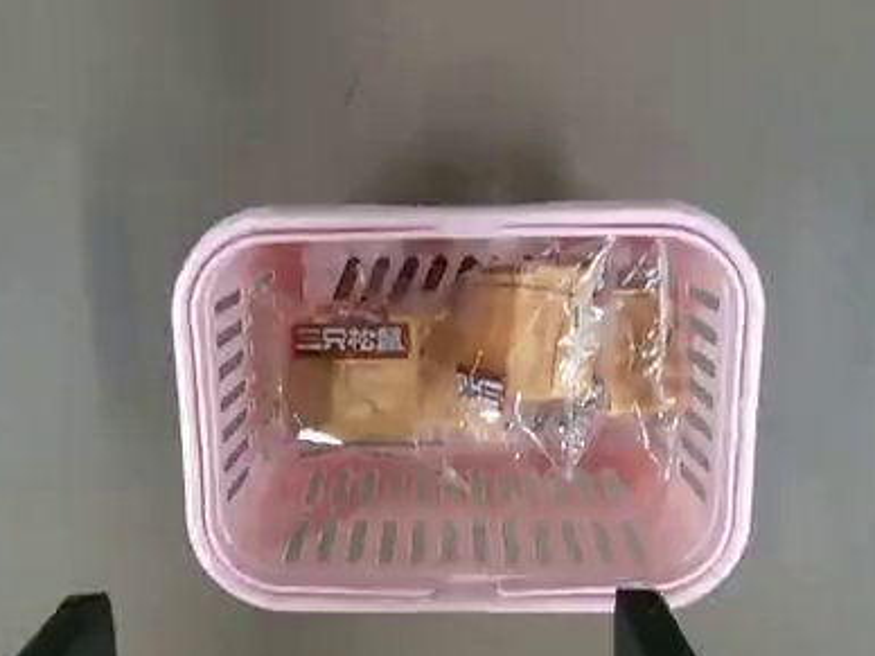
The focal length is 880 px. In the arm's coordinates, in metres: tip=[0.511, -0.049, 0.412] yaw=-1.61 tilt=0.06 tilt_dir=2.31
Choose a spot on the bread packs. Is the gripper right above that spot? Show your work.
Bread packs: pixel (463, 355)
Spot straight below the gripper: (435, 277)
Offset right in the image ≈ 0.017 m
Offset up in the image ≈ -0.029 m
Image right, in the arm's axes = (cos(yaw), sin(yaw)) = (cos(-1.61), sin(-1.61)) = (-0.039, -0.999)
Image up, in the arm's axes = (-sin(yaw), cos(yaw)) = (0.999, -0.039)
Move = offset right · image right + offset up · image up = 0.017 · (-0.039, -0.999) + (-0.029) · (0.999, -0.039) = (-0.030, -0.016) m
New position = tip + move = (0.511, -0.049) + (-0.030, -0.016) = (0.481, -0.065) m
Length of the move = √((-0.030)² + (-0.016)²) = 0.034 m
Lined up (within 0.02 m)? 0.034 ≥ 0.02, so no
